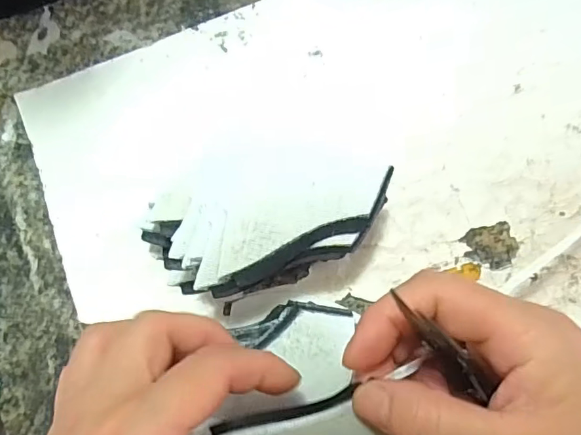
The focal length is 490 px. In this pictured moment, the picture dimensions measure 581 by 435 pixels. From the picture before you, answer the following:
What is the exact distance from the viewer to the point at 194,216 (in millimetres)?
236

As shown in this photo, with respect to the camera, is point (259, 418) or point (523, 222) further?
point (523, 222)

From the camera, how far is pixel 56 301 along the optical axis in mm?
265

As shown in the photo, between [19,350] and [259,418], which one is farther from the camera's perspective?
[19,350]

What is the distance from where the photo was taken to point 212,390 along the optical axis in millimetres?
177

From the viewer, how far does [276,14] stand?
297mm

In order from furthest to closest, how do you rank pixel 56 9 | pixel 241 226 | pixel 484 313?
pixel 56 9, pixel 241 226, pixel 484 313

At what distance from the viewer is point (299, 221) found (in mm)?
230

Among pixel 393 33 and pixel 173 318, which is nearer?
pixel 173 318

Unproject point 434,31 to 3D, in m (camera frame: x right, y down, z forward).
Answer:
(0.085, -0.110, 0.299)

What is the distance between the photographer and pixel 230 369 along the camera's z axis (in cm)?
18.4

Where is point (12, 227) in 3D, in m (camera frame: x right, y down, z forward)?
(-0.158, 0.006, 0.270)

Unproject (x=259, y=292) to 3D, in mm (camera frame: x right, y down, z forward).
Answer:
(-17, 42, 271)

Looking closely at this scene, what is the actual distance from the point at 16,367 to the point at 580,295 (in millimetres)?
307

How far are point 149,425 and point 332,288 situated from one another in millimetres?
133

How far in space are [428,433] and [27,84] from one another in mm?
278

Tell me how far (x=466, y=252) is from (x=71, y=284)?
219 millimetres

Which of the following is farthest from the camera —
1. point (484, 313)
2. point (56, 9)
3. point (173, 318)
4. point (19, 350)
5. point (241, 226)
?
point (56, 9)

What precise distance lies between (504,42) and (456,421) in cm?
22.3

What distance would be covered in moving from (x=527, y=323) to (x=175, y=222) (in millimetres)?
159

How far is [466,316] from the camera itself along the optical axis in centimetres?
18.3

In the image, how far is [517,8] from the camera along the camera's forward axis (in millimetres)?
303

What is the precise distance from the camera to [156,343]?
7.60 inches
